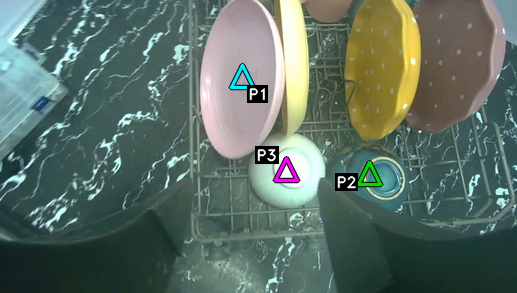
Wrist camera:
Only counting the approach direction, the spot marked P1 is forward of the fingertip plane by 8.7 inches.
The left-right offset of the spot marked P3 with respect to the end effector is 1.6 inches to the right.
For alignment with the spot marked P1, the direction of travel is left.
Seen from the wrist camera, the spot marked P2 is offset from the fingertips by 6.1 inches to the right.
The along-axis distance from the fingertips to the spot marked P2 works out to 4.8 inches.
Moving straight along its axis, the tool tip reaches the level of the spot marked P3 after 5.0 inches.
